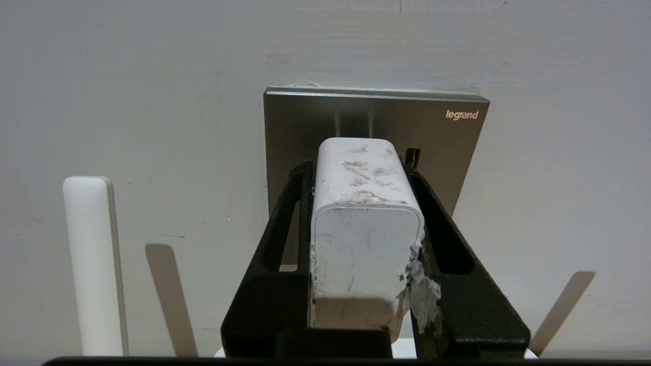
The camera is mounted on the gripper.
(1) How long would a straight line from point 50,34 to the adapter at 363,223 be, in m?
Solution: 0.135 m.
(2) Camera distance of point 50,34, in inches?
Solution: 4.8 in.
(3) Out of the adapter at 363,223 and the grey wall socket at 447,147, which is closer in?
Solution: The adapter.
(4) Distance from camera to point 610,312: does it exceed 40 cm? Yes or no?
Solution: No.
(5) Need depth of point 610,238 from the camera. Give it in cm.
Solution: 19.0 cm.
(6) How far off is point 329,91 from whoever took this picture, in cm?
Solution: 12.9 cm.
